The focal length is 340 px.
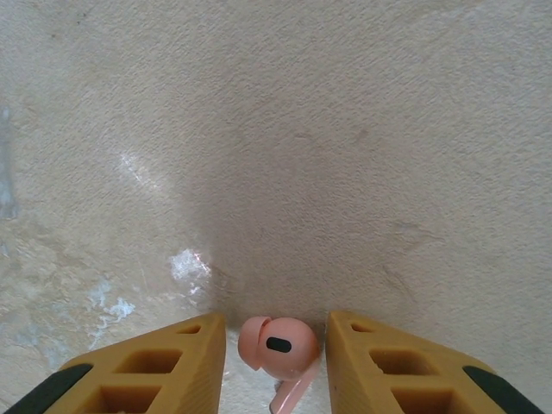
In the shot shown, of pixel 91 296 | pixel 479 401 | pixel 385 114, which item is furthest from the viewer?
pixel 91 296

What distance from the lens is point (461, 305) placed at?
86 millimetres

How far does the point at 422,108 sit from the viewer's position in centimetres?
7.9

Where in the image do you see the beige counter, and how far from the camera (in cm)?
(345, 129), 8.4 cm

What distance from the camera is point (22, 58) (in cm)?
9.7

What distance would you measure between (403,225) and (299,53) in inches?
1.95

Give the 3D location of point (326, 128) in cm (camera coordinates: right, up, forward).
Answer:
(1.3, 1.9, 8.4)

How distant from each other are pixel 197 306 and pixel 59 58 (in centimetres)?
8.1

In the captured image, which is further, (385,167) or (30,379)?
(30,379)

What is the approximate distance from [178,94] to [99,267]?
0.059 metres

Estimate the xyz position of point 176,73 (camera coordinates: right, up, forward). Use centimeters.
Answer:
(-2.6, 3.5, 8.9)

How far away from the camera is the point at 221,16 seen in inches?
3.32

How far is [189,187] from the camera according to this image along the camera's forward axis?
9.4 cm

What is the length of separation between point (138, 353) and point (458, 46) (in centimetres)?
9.7

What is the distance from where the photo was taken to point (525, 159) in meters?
0.077

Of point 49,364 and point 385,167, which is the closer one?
point 385,167

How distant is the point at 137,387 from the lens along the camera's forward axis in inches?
2.33

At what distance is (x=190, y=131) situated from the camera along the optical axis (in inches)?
3.60
